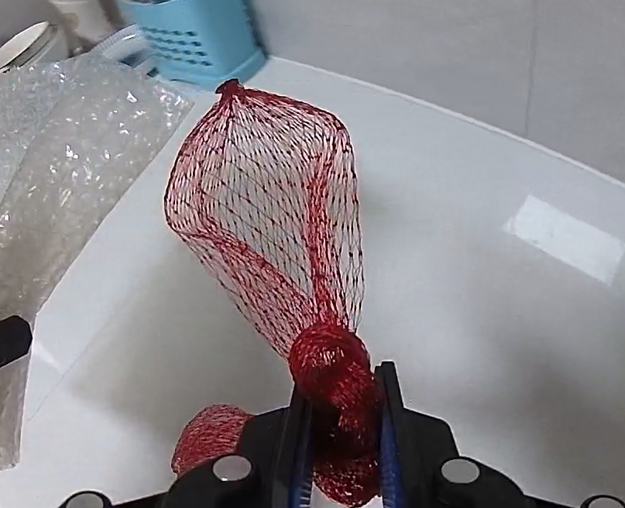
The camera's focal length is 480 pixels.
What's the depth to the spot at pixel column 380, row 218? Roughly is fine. 371 millimetres
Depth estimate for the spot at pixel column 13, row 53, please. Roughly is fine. 604 millimetres
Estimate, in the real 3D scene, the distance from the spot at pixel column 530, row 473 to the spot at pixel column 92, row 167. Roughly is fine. 292 millimetres
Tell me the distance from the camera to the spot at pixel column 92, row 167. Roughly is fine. 212 millimetres
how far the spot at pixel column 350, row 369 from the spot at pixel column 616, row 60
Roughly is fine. 297 millimetres
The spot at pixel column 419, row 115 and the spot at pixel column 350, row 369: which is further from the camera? The spot at pixel column 419, row 115
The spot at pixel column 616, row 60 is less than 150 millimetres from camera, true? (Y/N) N
